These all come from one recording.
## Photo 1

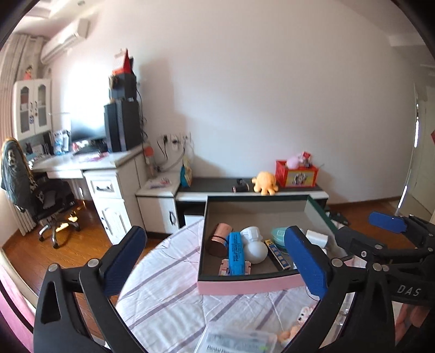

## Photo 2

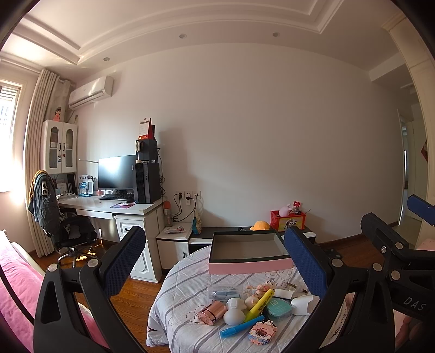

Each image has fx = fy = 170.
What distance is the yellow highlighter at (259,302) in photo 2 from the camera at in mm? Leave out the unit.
297

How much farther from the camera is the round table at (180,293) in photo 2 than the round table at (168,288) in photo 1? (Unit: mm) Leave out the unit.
150

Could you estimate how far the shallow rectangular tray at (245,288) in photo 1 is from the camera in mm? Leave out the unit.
212

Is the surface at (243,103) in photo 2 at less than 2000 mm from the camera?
yep

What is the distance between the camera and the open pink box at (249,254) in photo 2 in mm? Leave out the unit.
591

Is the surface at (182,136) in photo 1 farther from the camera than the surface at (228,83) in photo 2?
nope

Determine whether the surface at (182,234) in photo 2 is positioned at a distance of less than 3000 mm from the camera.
yep

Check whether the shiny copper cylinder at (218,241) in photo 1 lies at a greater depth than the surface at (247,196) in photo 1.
nope

